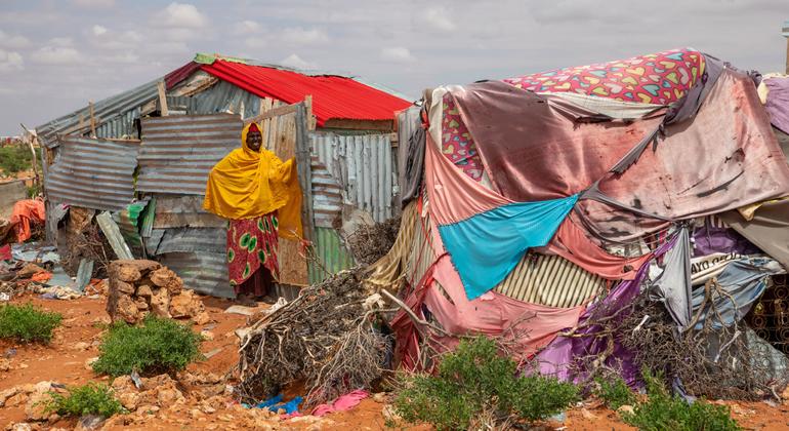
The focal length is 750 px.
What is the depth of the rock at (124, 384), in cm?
603.1
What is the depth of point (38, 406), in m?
5.660
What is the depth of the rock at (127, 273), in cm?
839.8
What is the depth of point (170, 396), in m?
5.824
